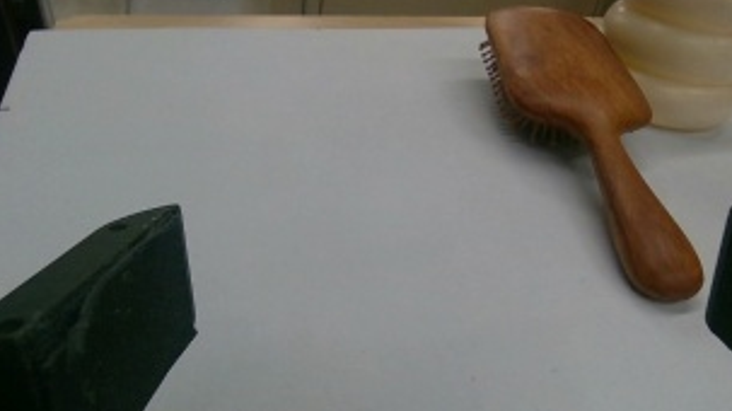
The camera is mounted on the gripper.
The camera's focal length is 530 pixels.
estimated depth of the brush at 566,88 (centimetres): 29
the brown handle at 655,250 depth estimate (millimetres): 215
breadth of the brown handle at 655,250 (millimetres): 26
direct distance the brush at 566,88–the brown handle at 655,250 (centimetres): 11
